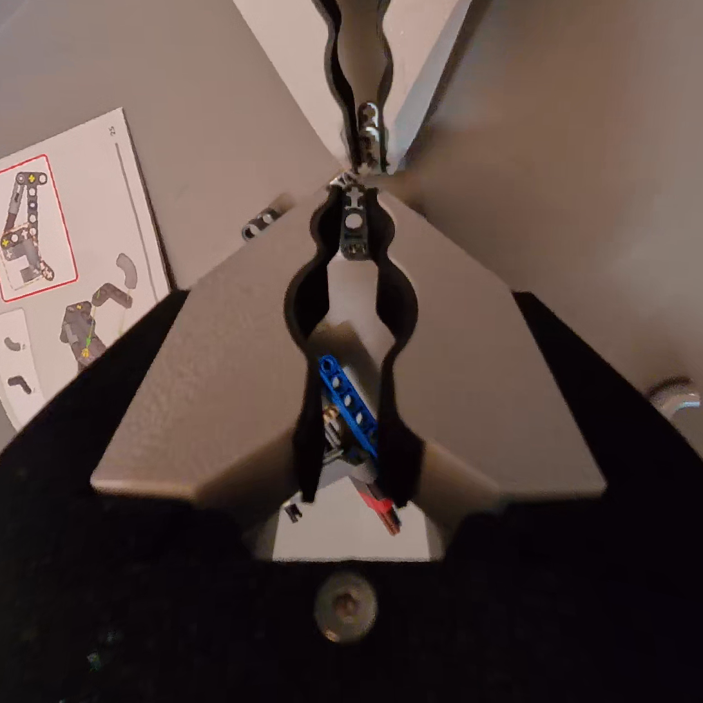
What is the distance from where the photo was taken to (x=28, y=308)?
24.0 cm

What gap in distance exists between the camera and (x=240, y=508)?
7.3 cm

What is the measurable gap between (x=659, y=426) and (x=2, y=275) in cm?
26.8

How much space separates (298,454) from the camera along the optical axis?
75 mm

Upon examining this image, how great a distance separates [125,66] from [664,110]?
209mm

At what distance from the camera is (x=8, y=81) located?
0.215 metres

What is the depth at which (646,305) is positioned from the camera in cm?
18.0

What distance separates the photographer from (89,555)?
2.48 inches

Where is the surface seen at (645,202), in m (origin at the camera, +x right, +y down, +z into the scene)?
(0.101, -0.052, 0.171)

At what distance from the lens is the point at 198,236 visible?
8.42 inches

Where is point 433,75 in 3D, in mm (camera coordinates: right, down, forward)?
(23, -77, 132)

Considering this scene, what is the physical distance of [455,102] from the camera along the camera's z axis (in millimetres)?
175

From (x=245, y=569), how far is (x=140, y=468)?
0.021 meters

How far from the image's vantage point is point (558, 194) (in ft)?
0.579

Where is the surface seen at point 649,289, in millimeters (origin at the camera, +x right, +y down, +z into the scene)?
(103, -23, 179)
